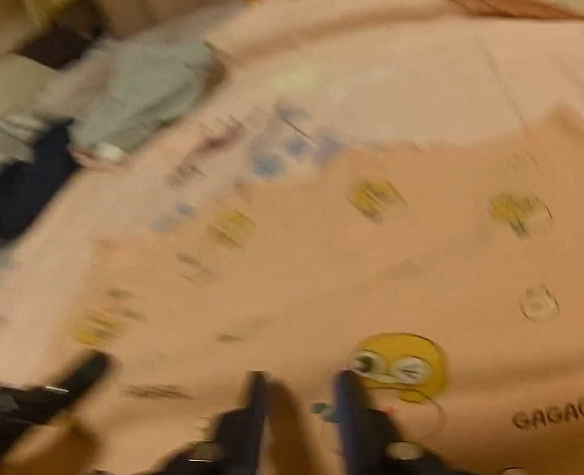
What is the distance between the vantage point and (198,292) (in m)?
0.18

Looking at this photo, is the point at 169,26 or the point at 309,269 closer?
the point at 309,269

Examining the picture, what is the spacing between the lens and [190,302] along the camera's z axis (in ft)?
0.57

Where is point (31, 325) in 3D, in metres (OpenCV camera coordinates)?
(-0.261, 0.078, 0.294)

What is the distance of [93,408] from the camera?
157 mm

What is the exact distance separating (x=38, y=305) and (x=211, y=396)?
301mm

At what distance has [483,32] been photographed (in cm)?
30.5

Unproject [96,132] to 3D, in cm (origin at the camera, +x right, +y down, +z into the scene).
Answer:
(-32.4, -18.5, 53.8)

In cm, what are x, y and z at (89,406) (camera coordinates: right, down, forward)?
(-10.9, 8.5, 15.9)

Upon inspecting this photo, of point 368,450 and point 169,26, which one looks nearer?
point 368,450

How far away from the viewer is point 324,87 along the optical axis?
350 mm

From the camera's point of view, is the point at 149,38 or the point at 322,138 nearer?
the point at 322,138

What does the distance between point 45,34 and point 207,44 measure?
1124mm

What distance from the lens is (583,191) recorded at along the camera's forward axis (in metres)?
0.12

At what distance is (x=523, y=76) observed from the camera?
22.3 cm

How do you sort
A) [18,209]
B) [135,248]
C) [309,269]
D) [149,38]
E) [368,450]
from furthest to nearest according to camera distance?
[149,38]
[18,209]
[135,248]
[309,269]
[368,450]

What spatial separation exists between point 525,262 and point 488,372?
42mm

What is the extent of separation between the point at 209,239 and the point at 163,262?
3.5cm

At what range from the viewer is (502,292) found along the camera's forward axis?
10.6 centimetres

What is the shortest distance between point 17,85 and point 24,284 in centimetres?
97.9

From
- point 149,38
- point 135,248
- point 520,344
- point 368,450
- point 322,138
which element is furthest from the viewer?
point 149,38

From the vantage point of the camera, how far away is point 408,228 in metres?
0.14

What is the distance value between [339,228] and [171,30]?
1.24 meters
